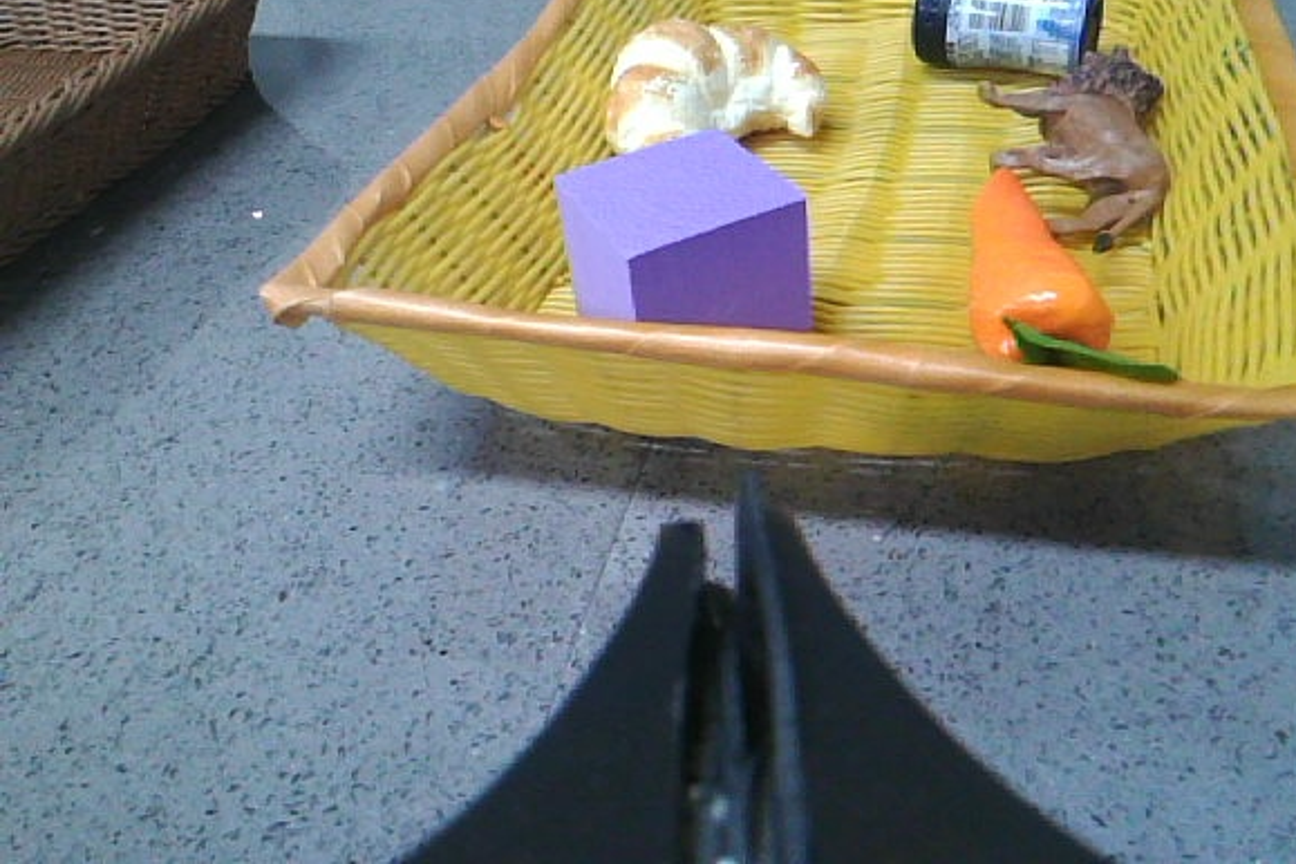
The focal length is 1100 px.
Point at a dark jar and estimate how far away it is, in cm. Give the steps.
Position in the image: (1008, 14)
Edges: (915, 11), (1100, 25)
Size in the image = √((1100 − 915)² + (25 − 11)²) = 186 px
Real size ≈ 8.1 cm
Depth = focal length × real size ÷ size in the image = 1100 × 8.1 ÷ 186 = 47.9 cm
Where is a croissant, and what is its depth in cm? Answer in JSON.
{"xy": [706, 83], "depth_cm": 46.0}
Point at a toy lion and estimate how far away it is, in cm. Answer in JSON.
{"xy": [1097, 135], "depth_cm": 42.4}
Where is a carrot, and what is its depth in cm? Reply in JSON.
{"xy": [1030, 265], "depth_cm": 33.0}
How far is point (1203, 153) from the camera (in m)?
0.402
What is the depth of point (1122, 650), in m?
0.283
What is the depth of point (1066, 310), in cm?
31.3
